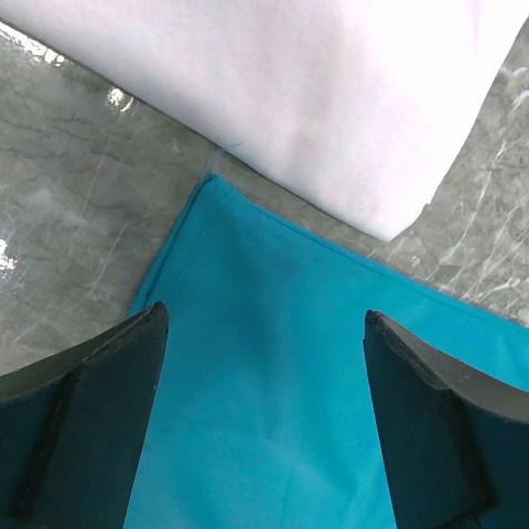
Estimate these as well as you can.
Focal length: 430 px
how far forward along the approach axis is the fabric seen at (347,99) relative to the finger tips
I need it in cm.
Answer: About 9.5 cm
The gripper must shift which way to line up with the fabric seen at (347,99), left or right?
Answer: Right
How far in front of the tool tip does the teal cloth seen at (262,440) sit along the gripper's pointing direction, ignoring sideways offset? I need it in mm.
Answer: About 5 mm
